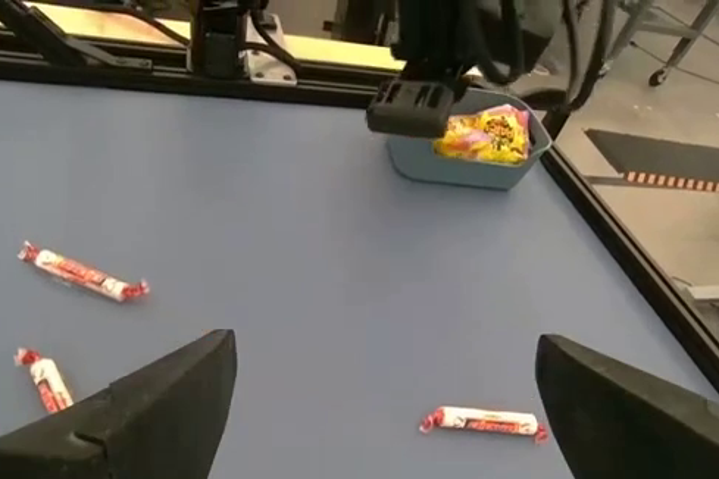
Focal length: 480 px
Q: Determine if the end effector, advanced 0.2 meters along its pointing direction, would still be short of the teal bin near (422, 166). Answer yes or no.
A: yes
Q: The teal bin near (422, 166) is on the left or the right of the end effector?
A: right
